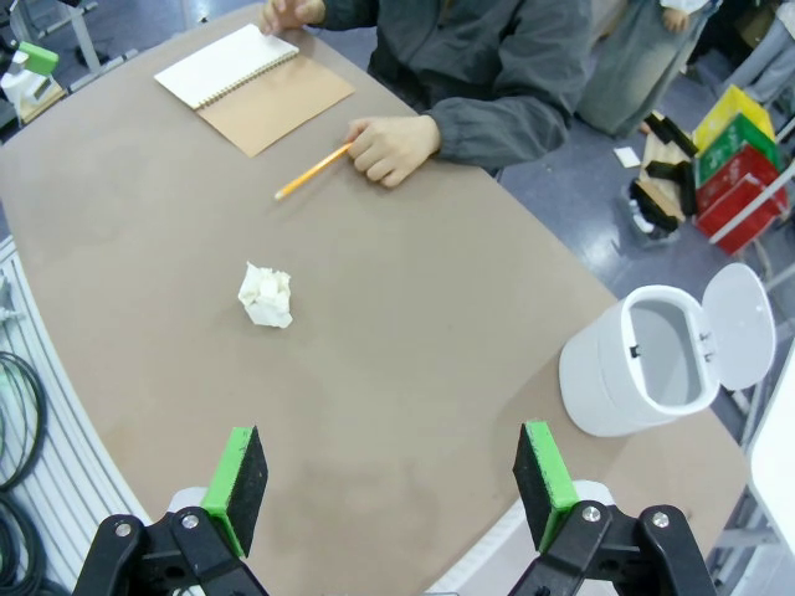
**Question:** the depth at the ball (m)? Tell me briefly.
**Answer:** 0.45m.

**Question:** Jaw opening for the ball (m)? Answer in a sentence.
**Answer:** I'd put it at 0.05m.

